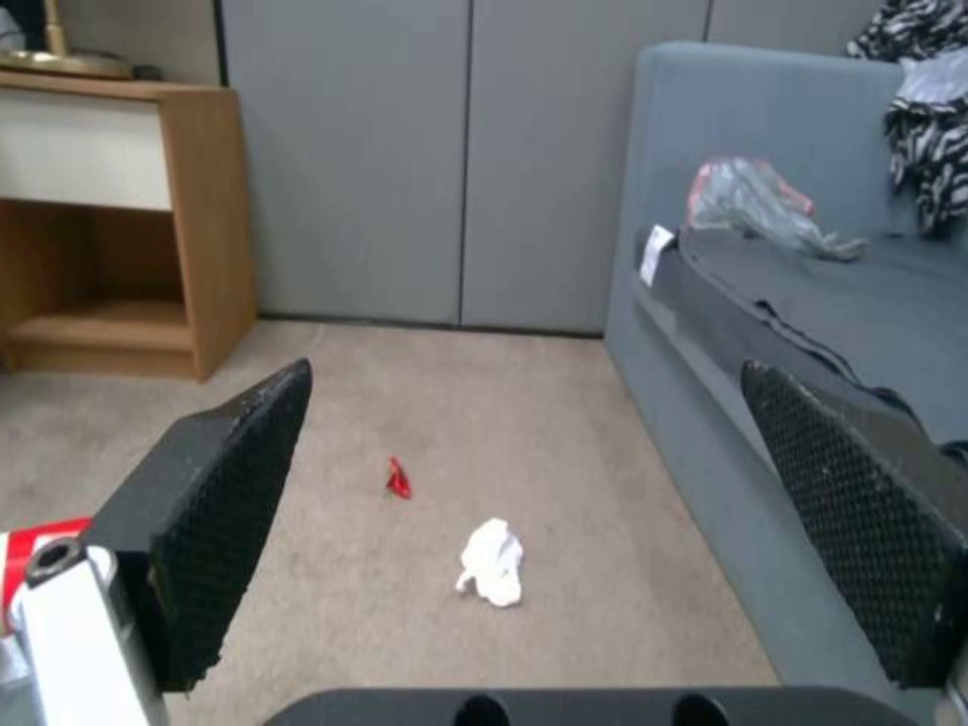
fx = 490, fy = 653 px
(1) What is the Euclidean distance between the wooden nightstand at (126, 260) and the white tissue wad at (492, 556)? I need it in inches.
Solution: 48.0 in
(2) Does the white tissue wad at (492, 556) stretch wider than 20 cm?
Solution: no
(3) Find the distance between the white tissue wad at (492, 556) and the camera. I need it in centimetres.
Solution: 69.0 cm
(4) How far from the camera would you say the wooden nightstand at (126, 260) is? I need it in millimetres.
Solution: 1306 mm
